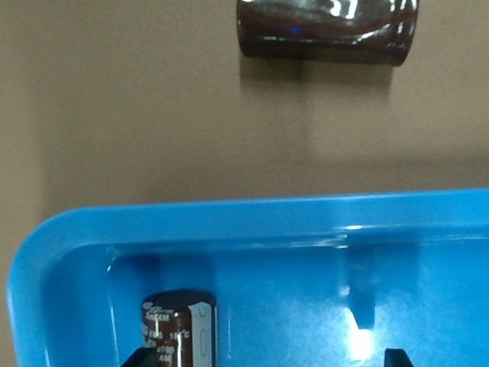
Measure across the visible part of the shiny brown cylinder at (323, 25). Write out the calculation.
Physical size ≈ 6.2 cm
Edges: (237, 25), (416, 25)
Apparent size = 416 - 237 = 179 px
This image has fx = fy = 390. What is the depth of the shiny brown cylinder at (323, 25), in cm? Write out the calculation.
Depth = focal length · physical size / apparent size = 390 · 6.2 / 179 = 13.5 cm
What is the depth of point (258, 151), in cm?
16.4
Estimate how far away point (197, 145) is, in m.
0.16
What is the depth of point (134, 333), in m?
0.17
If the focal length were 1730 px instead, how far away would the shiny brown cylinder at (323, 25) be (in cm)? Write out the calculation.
Depth = focal length · physical size / apparent size = 1730 · 6.2 / 179 = 59.9 cm
